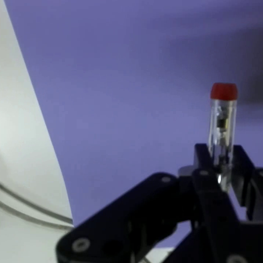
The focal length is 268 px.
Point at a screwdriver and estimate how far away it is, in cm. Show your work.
Position in the image: (223, 116)
Edges: (209, 135), (234, 137)
Apparent size = √((234 - 209)² + (137 - 135)²) = 25 px
Actual size ≈ 1.5 cm
Depth = focal length · actual size / apparent size = 268 · 1.5 / 25 = 16.1 cm
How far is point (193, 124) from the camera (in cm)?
25.2
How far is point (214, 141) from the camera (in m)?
0.156
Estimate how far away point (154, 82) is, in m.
0.244
